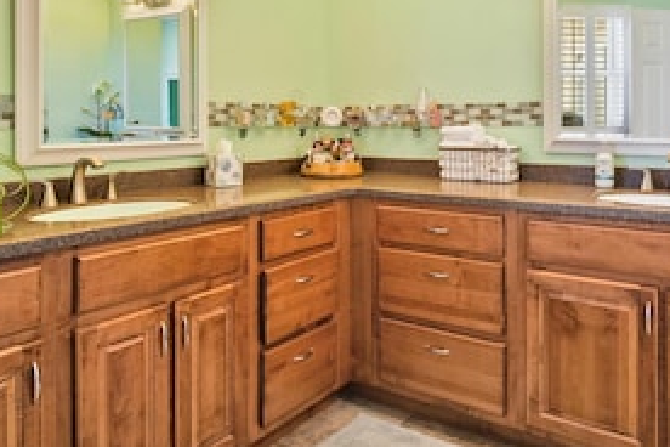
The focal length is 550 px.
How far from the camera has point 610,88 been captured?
229 centimetres

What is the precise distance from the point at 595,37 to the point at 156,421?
2282mm

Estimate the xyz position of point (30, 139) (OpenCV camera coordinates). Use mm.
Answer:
(-1031, -317, 1988)

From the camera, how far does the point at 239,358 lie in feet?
6.75

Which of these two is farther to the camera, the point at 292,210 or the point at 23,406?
the point at 292,210

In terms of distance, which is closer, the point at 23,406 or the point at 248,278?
the point at 23,406

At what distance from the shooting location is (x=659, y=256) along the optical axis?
5.63ft

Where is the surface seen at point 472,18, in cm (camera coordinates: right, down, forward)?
(72, -107, 263)

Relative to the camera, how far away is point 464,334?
2209 millimetres

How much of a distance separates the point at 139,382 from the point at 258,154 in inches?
55.4

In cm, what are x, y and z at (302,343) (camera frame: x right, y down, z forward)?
(-11, 44, 230)

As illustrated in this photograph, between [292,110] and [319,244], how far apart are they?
0.94m

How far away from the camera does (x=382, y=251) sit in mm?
2372

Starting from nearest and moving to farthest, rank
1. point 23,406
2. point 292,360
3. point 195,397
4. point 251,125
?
point 23,406 < point 195,397 < point 292,360 < point 251,125

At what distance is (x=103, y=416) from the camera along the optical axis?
65.8 inches

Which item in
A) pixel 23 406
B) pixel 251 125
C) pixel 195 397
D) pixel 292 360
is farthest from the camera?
pixel 251 125

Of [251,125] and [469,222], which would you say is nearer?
[469,222]

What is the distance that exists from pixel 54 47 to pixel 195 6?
67 centimetres

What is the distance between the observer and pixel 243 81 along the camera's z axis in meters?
2.73

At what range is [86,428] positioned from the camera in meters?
1.63

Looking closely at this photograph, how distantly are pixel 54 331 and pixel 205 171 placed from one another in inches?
46.4

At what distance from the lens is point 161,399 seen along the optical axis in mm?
1809

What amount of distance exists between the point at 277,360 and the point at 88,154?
1.05 meters
